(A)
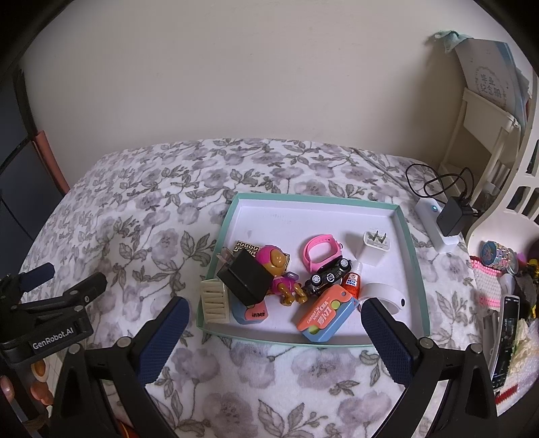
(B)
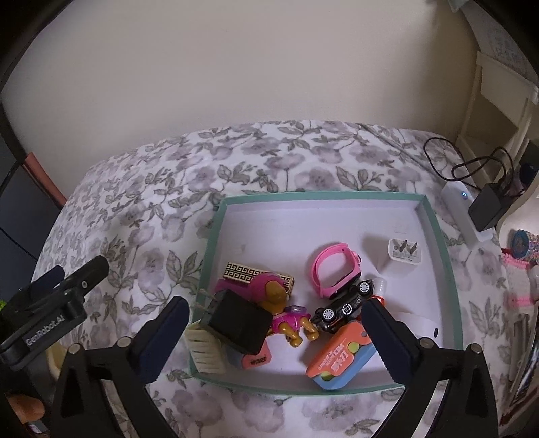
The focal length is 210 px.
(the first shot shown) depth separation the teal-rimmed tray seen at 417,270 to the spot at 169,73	18.1 cm.
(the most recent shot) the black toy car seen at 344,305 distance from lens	17.6 cm.
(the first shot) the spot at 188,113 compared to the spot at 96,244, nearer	The spot at 96,244.
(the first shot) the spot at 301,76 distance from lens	41.0 cm.
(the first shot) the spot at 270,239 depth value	31.8 cm.
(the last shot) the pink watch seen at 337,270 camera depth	22.8 cm.
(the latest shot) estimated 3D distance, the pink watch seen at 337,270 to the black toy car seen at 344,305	5.8 cm.
